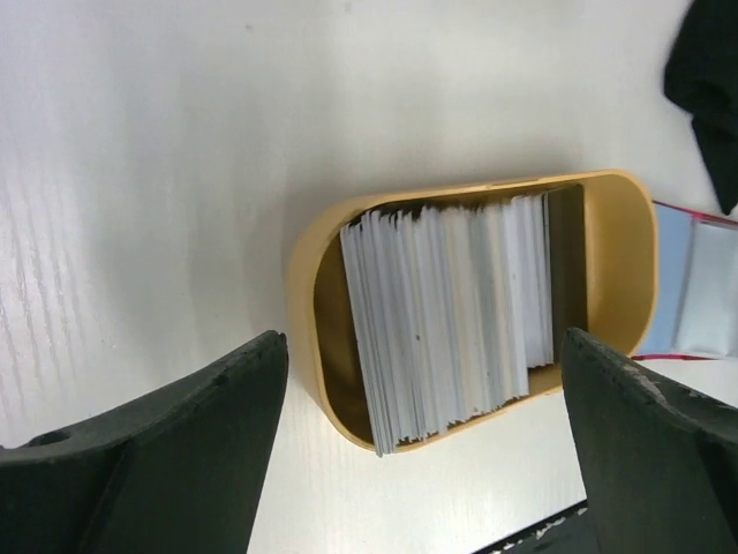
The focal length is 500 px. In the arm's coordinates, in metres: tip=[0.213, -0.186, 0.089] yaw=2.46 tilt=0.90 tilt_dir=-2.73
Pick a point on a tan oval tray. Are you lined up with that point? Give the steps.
Tan oval tray: at (602, 214)
Going straight down, the gripper lands at: (373, 321)
Gap right in the picture ≈ 0.151 m
Gap up in the picture ≈ 0.040 m
Picture right, in the arm's axes = (cos(yaw), sin(yaw)) = (cos(2.46), sin(2.46)) = (-0.777, 0.630)
Picture up, in the arm's axes = (-sin(yaw), cos(yaw)) = (-0.630, -0.777)
Move = gap right × picture right + gap up × picture up = 0.151 × (-0.777, 0.630) + 0.040 × (-0.630, -0.777) = (-0.143, 0.064) m
New position = tip + move = (0.213, -0.186) + (-0.143, 0.064) = (0.070, -0.122) m
Distance to move = √((-0.143)² + 0.064²) = 0.157 m
Lined up (within 0.02 m)? 0.157 ≥ 0.02, so no
